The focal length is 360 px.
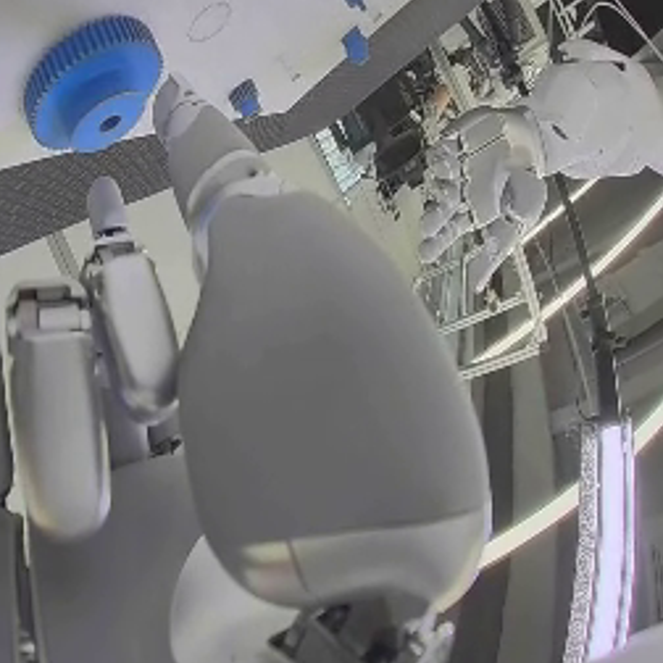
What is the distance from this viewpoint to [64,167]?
0.165m

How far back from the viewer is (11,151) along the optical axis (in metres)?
0.109

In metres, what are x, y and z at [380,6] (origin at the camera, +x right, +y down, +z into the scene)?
(0.059, -0.220, 0.265)

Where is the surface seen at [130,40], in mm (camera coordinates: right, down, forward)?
(-66, -82, 92)

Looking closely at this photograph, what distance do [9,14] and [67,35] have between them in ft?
0.088

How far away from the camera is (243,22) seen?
6.14 inches

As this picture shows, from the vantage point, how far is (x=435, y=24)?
48.8cm

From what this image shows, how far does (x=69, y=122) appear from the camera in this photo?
0.093 meters

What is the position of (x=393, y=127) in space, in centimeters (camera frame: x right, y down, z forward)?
(38.1, -86.6, 186.2)

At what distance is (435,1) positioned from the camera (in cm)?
36.7

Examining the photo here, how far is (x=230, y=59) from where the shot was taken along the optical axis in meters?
0.185

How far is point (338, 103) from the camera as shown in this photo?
1.910 feet

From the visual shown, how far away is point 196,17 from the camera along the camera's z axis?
12.3 cm
